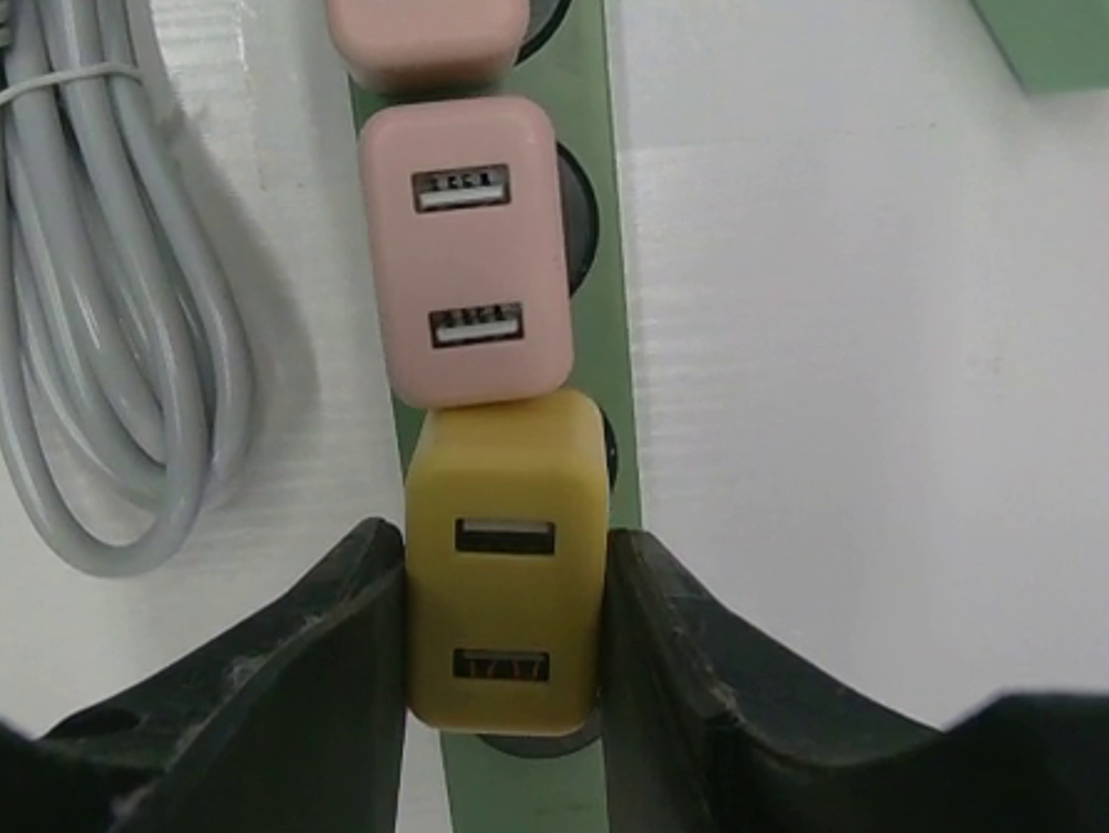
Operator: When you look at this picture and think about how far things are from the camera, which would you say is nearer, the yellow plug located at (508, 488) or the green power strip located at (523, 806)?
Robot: I'd say the yellow plug.
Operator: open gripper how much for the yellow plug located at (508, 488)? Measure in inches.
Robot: Somewhere near 1.0 in.
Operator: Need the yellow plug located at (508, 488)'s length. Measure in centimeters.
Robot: That's around 4.4 cm.
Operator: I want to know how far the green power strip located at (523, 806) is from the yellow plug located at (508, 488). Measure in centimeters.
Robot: 10.9 cm
